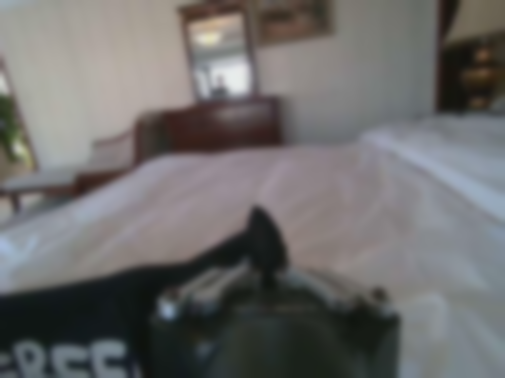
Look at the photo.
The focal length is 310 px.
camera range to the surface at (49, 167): 12.4 feet.
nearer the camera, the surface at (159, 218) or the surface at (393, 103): The surface at (159, 218).
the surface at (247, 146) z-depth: 9.9 feet.
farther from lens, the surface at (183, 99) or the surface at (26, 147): The surface at (26, 147).
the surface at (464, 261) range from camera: 1.3 feet.
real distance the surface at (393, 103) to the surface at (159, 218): 10.2 feet.
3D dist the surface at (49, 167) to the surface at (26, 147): 2.0 feet.
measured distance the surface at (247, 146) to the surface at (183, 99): 3.4 feet.
